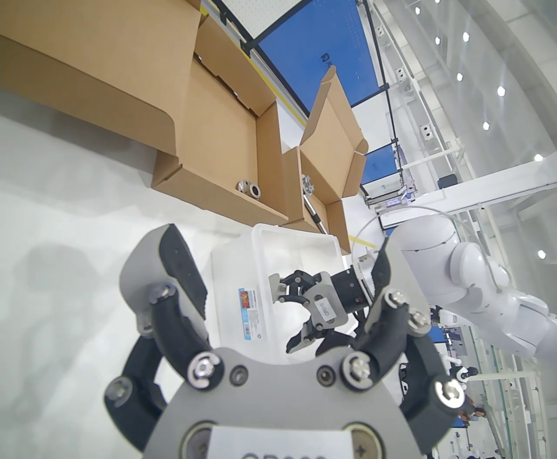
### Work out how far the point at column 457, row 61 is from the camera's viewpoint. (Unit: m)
4.054 meters from the camera.

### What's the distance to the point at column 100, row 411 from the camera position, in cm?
It's about 16.5 centimeters away.

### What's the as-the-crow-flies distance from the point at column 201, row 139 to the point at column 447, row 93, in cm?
Straight line: 655.8 centimeters.

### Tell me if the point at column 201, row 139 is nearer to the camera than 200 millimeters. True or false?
False

